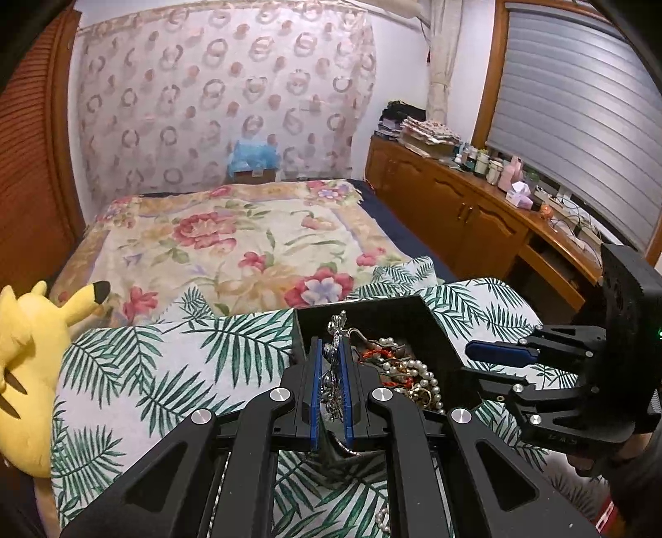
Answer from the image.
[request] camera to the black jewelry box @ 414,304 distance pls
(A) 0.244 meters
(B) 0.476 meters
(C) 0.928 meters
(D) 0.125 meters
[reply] (A) 0.244 meters
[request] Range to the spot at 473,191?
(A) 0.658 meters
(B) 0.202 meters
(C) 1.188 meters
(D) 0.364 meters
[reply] (C) 1.188 meters
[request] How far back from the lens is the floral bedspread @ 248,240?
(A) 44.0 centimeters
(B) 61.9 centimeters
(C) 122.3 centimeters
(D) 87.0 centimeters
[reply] (D) 87.0 centimeters
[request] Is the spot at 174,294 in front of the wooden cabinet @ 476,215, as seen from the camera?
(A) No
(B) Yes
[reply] (B) Yes
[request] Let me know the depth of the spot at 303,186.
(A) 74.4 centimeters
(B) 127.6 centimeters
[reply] (B) 127.6 centimeters
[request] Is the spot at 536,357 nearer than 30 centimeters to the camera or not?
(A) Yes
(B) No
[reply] (A) Yes
